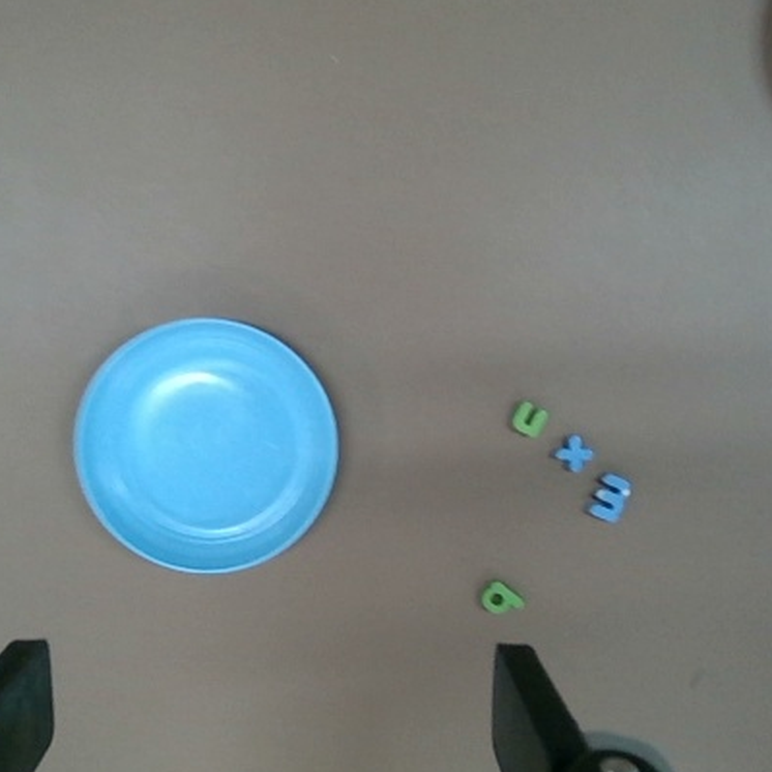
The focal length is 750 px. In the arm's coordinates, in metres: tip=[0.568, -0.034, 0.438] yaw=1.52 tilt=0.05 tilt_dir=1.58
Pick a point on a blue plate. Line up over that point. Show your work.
Blue plate: pixel (206, 445)
Spot straight below the gripper: (281, 435)
Error right in the image ≈ -0.060 m
Error up in the image ≈ -0.007 m
Image right, in the arm's axes = (cos(yaw), sin(yaw)) = (cos(1.52), sin(1.52)) = (0.051, 0.999)
Image up, in the arm's axes = (-sin(yaw), cos(yaw)) = (-0.999, 0.051)
Move = error right × image right + error up × image up = -0.060 × (0.051, 0.999) + (-0.007) × (-0.999, 0.051) = (0.004, -0.060) m
Goal = tip + move = (0.568, -0.034) + (0.004, -0.060) = (0.572, -0.094) m
Distance to move = √(0.004² + (-0.060)²) = 0.060 m
Lined up before the move (within 0.02 m)? 0.060 ≥ 0.02, so no
